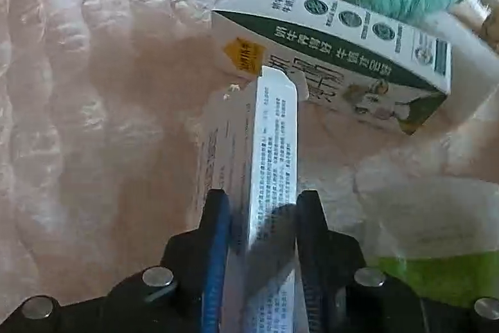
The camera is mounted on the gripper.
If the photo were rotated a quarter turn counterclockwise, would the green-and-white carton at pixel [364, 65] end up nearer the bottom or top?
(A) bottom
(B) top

B

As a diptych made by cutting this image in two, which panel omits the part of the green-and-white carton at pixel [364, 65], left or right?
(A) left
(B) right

A

